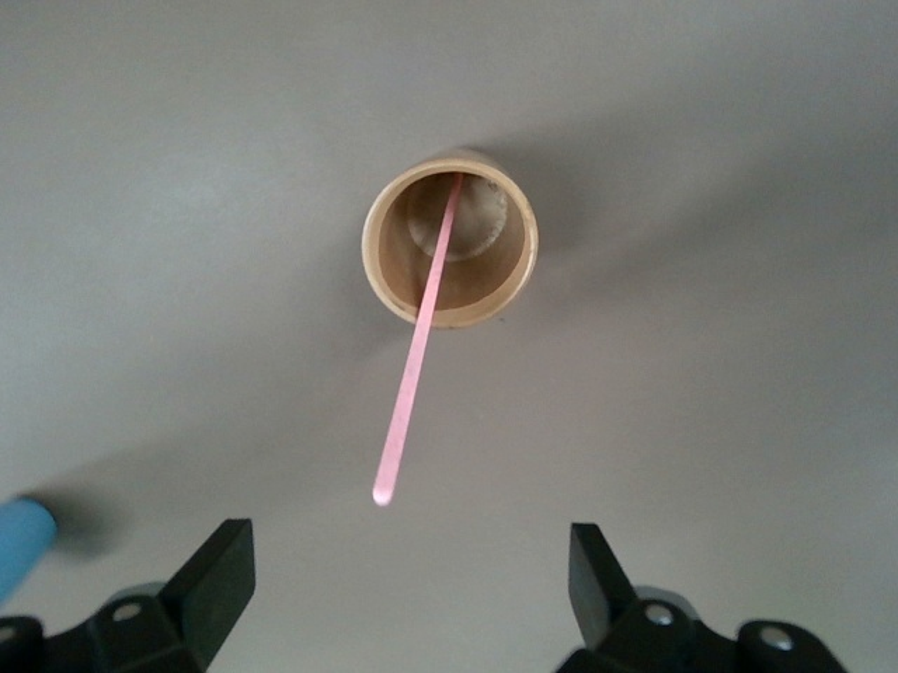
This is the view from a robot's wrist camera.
What's the fingertip-to-target distance if the target is the tan-brown cup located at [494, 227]? No need to be exact.
Approximately 244mm.
